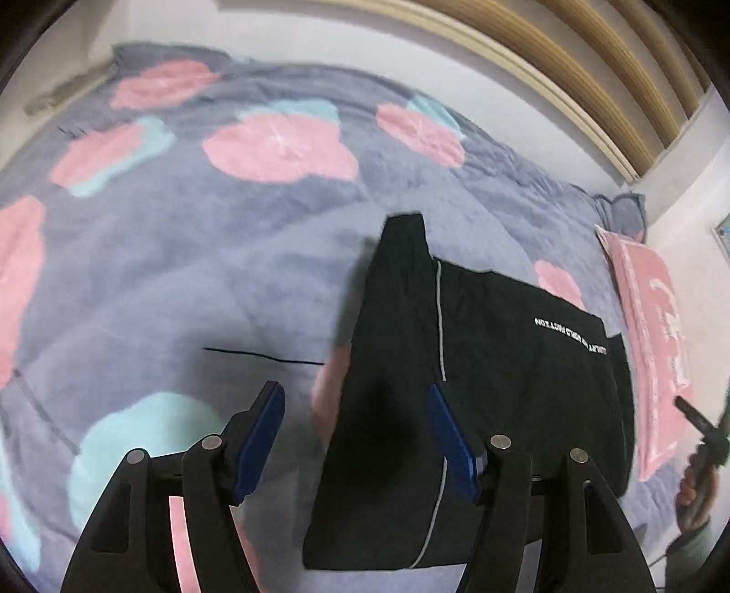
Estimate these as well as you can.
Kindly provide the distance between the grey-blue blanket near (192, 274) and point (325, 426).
roughly 18.2 centimeters

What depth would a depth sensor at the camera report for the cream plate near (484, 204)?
This photo doesn't show any cream plate.

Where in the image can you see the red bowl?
This photo doesn't show any red bowl.

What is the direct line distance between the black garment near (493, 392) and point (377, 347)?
It's about 11.1 centimeters.

